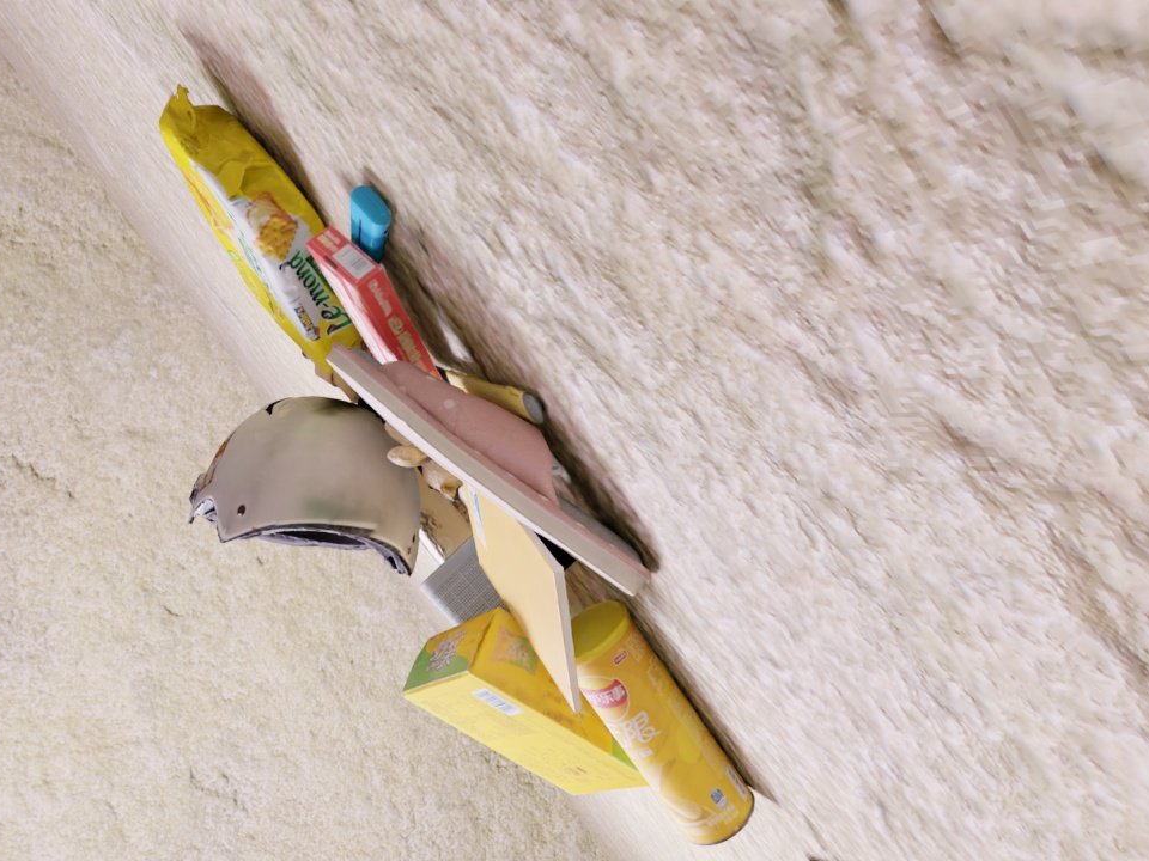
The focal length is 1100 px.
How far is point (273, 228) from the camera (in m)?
0.92
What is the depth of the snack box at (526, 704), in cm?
101.3
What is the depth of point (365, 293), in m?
0.81
